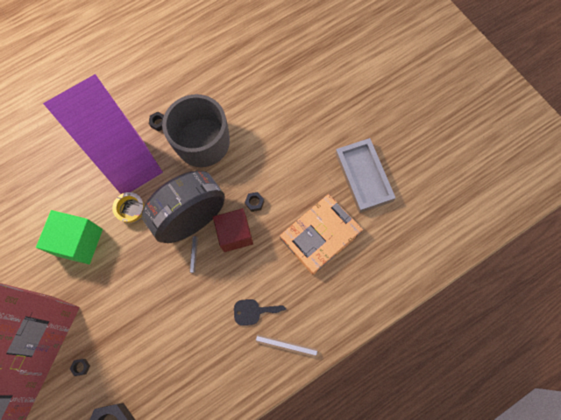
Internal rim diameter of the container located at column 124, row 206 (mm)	26 millimetres
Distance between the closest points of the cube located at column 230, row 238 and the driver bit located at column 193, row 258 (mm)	24 millimetres
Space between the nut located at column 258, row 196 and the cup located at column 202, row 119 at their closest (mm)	55 millimetres
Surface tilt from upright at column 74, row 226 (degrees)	90 degrees
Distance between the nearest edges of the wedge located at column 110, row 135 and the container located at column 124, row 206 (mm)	6 millimetres
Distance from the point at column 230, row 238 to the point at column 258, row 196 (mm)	65 millimetres
